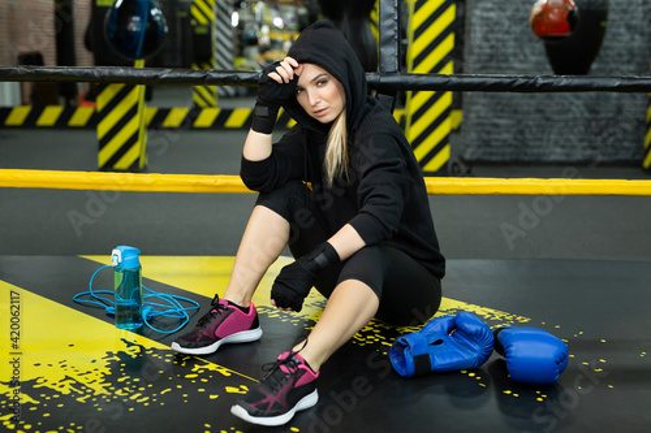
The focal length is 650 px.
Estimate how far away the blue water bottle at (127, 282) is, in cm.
176.1
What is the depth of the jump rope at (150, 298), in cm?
191.1
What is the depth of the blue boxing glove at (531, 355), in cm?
144.7
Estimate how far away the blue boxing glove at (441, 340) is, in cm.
152.1
